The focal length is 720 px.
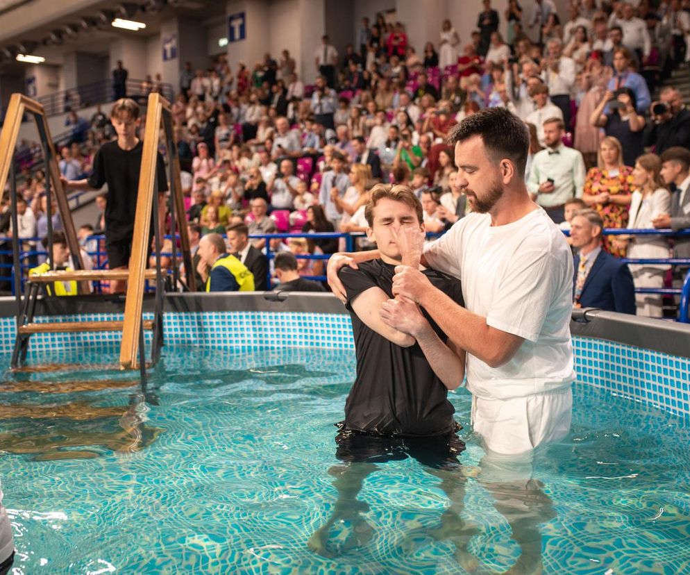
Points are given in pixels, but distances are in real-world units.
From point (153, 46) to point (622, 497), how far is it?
23384mm

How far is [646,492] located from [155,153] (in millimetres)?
3461

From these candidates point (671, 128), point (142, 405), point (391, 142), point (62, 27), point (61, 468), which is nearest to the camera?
point (61, 468)

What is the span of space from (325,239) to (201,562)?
244 inches

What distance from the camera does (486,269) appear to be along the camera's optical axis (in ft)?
7.18

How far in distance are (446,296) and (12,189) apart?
14.5 feet

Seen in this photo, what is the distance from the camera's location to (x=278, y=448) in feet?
10.4

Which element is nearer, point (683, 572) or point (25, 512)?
point (683, 572)

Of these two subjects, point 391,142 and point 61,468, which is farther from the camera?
point 391,142

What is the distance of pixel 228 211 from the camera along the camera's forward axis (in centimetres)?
1001

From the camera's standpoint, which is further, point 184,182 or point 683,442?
point 184,182

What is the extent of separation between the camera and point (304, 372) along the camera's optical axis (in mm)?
4816

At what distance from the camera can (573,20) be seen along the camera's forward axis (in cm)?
1002

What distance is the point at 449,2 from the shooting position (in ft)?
50.6

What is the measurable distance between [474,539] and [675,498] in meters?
0.89

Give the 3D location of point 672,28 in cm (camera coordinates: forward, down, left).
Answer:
(903, -326, -412)

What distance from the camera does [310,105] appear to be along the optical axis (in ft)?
44.0

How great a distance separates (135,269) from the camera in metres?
4.16

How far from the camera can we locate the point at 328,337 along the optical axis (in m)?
5.62

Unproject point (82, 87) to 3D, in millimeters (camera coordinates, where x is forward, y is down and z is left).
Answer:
(23500, -6531, 8598)

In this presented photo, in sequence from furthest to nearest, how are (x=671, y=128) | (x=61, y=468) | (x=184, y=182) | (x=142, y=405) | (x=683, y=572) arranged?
(x=184, y=182)
(x=671, y=128)
(x=142, y=405)
(x=61, y=468)
(x=683, y=572)

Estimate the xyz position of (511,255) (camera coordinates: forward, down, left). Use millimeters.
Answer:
(2078, -93, -483)

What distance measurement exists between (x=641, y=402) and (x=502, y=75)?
246 inches
